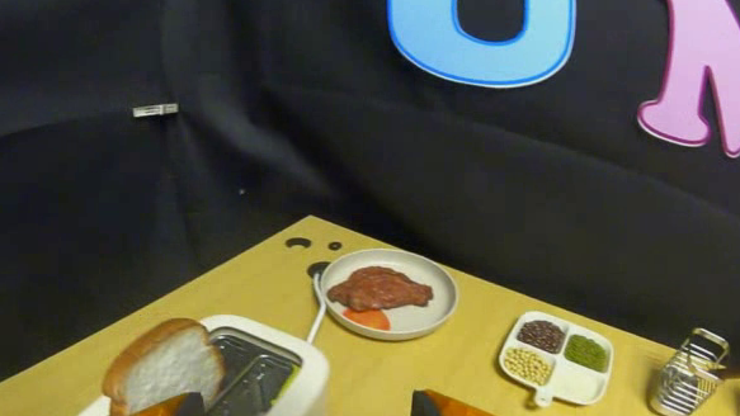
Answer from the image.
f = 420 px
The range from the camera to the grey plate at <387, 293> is 602 mm.
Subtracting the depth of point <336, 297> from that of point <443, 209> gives 139 mm.
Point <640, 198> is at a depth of 550 mm.
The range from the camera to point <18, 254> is 569 mm.
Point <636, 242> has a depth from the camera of 574 mm.
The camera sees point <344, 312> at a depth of 571 mm.
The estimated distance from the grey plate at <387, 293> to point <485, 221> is 232 mm.
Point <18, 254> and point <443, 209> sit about 804 mm from each other.
